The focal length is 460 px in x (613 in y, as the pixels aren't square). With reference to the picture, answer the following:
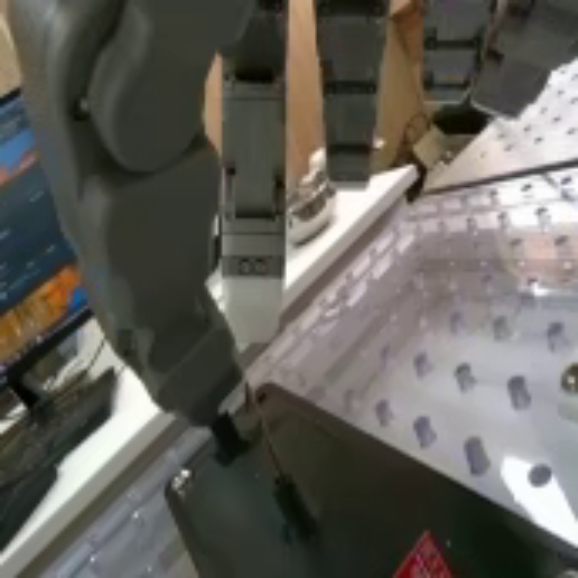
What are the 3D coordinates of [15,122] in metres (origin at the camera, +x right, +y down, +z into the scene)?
(-0.487, -0.225, 0.848)

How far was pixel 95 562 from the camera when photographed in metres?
0.241

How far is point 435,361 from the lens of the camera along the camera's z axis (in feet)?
0.641

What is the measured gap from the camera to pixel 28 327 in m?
0.845

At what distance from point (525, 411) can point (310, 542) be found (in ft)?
0.251

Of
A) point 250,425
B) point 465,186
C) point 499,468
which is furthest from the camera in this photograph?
point 465,186

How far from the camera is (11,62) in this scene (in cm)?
237.6

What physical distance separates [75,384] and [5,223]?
0.250 metres

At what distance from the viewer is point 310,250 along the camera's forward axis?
0.708 metres

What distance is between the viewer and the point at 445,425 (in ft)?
0.535

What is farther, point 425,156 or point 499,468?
point 425,156

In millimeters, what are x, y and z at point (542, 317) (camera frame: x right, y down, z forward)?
(99, 8, 174)

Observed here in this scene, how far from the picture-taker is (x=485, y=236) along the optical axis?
25.3cm

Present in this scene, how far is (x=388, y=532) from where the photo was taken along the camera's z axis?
130mm

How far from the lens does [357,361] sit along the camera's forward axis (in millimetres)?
235

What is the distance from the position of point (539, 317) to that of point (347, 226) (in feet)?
1.705

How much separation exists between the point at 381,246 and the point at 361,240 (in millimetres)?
374

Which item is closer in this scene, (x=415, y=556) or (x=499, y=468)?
(x=415, y=556)

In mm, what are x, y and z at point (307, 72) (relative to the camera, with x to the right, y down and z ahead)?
(121, -1045, 2925)

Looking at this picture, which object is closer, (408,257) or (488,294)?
(488,294)

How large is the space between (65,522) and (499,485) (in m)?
0.523

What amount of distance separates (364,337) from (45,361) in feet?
3.286

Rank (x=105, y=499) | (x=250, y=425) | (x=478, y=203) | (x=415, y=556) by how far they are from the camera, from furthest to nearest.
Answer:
(x=105, y=499) > (x=478, y=203) > (x=250, y=425) > (x=415, y=556)
